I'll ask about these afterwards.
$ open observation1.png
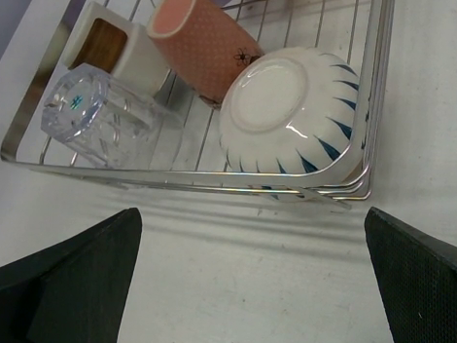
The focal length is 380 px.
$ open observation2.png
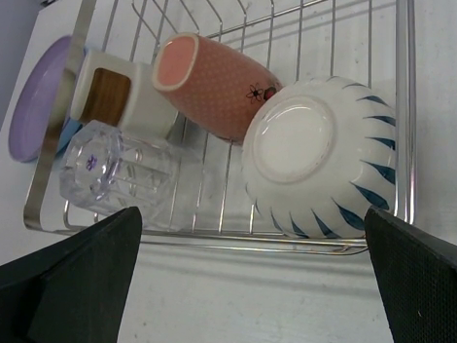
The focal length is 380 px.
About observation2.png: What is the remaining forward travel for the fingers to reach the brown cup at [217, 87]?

11.7 cm

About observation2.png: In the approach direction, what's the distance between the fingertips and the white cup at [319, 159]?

5.3 cm

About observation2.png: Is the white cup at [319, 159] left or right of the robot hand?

right

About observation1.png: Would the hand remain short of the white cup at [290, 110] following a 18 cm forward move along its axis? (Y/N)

N

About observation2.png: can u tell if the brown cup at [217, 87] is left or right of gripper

left

